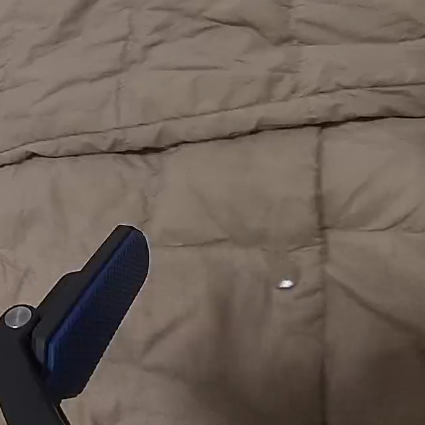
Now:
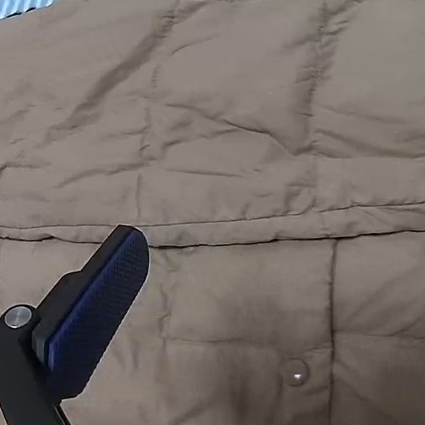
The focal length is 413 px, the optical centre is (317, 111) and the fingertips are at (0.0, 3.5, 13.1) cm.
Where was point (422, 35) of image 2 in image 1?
out of view
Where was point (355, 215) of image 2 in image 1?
[340, 98]
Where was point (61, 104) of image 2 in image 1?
[45, 23]
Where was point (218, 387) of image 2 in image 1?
[200, 293]
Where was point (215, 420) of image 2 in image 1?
[197, 333]
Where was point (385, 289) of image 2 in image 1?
[377, 175]
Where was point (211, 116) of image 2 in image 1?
[192, 14]
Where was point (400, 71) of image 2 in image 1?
out of view
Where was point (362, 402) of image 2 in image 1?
[360, 306]
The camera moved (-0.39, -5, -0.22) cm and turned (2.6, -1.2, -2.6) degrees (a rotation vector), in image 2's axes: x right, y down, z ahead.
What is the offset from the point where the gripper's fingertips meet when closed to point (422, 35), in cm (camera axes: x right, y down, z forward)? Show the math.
Match in image 1: out of view, so can't triangulate
Estimated depth ≈ 22.7 cm
Right of the camera ≈ 6.0 cm
Down from the camera ≈ -4.3 cm
From the fingertips = (right, down, depth) − fingertips = (6.0, -4.3, 22.7) − (0.0, 3.5, 13.1) = (6.0, -7.8, 9.6) cm
If I closed now, would that point be between the fingertips? no
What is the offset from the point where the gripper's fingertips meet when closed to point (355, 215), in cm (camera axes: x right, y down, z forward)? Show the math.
Match in image 1: (340, 98)
Lens distortion: small
With the camera's turn undone = (340, 98) rotated by (-2.6, 1.2, 2.6) degrees = (349, 118)
Disparity in y = 118 − 215 = -97 px
Pixels from centre = 118 − 111 = 7 px
Depth = (focal length × move down − pixels from centre × move ahead) / disparity = (413 × (-5) − 7 × (-0.22)) / (-97) = (-2065 − (-1.54)) / (-97) = -2063.46 / (-97) = 21.3 cm
Right of the camera ≈ 2.0 cm
Down from the camera ≈ 5.5 cm
From the fingertips = (right, down, depth) − fingertips = (2.0, 5.5, 21.3) − (0.0, 3.5, 13.1) = (2.0, 2.0, 8.2) cm
If I closed now, would that point be between the fingertips? no
